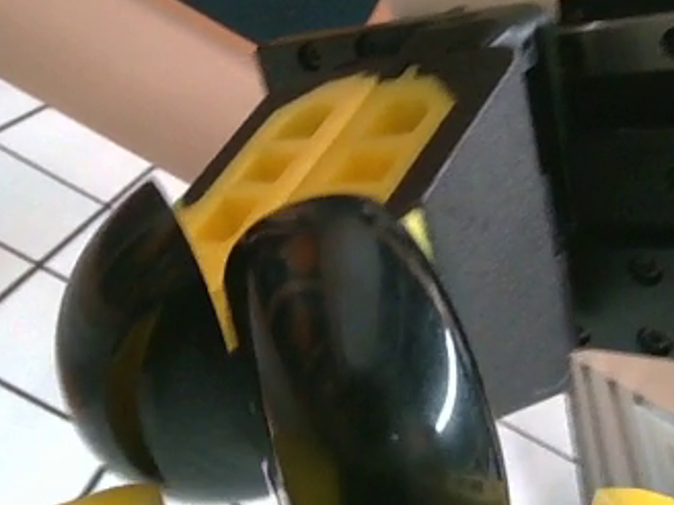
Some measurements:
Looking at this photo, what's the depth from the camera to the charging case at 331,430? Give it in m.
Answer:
about 0.073 m
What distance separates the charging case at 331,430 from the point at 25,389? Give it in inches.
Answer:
about 15.1 in
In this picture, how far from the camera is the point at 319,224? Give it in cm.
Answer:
about 8.1 cm
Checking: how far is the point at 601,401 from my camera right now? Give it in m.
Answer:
about 0.717 m
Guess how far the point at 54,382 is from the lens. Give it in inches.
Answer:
about 17.0 in
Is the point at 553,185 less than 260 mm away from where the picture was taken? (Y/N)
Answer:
Y
